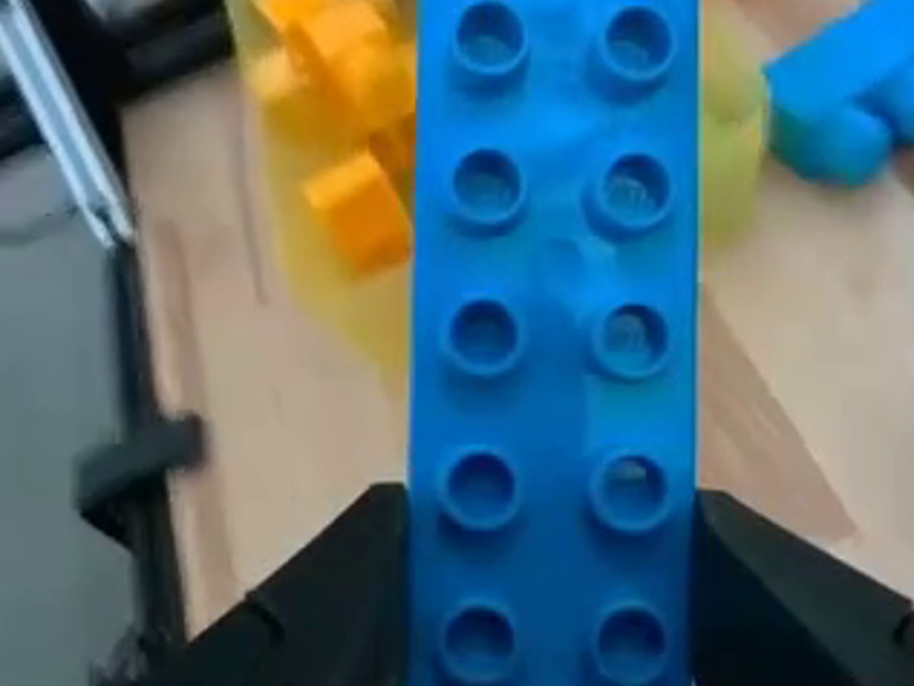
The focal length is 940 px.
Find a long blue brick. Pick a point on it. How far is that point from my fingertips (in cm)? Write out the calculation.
Where the fingertips would meet: at (552, 528), depth ≈ 10.9 cm
Long blue brick: at (555, 278), depth ≈ 9.7 cm
Ahead = object depth − fingertip depth = 9.7 − 10.9 = -1.2 cm
Right of the fingertips ≈ -0.1 cm
Down from the fingertips ≈ -2.8 cm
Total distance = √(ahead² + right² + down²) = √((-1.2)² + (-0.1)² + (-2.8)²) = 3.0 cm
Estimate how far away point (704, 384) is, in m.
0.350
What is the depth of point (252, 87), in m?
0.419
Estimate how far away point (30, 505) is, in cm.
154.1
